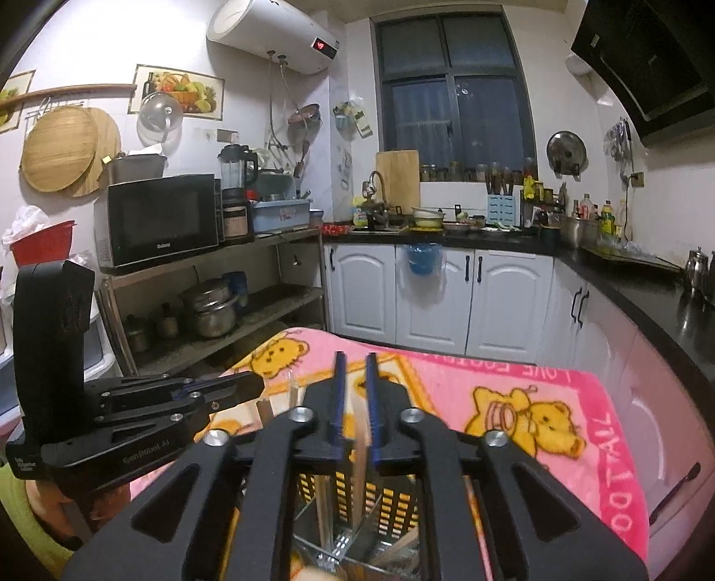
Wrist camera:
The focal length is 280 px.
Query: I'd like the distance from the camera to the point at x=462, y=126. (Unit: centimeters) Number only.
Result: 159.4
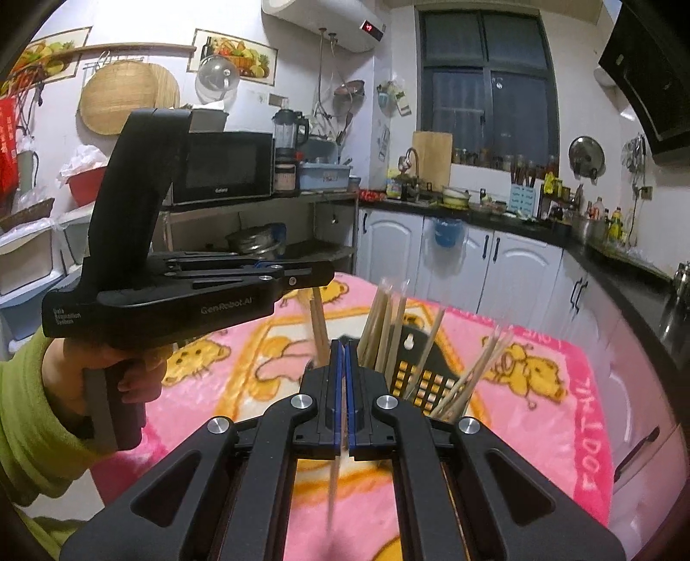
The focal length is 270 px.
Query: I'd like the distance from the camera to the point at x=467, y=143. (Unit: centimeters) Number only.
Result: 168.0
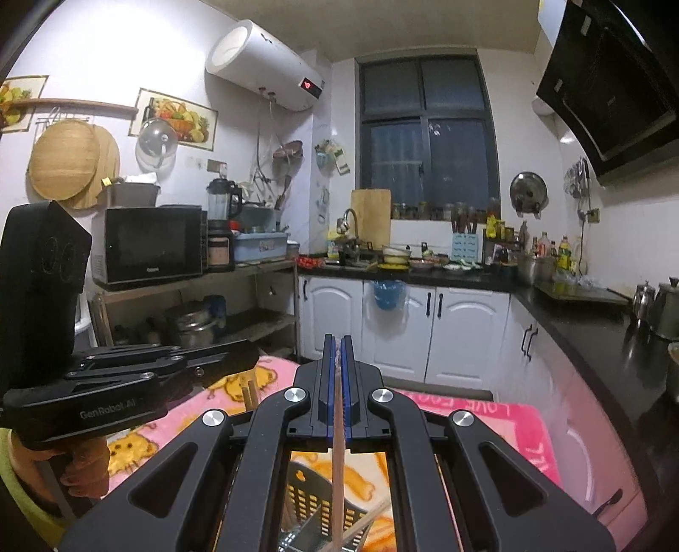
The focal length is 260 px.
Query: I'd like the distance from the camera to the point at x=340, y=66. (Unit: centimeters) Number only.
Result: 184.8
